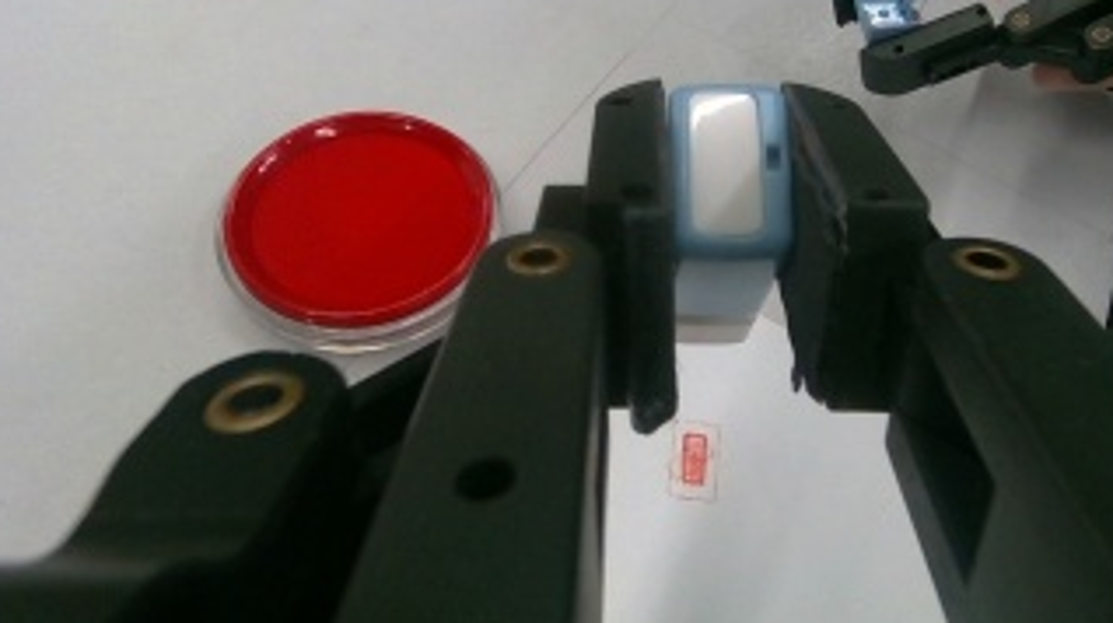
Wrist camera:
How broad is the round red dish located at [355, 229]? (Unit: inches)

2.9 inches.

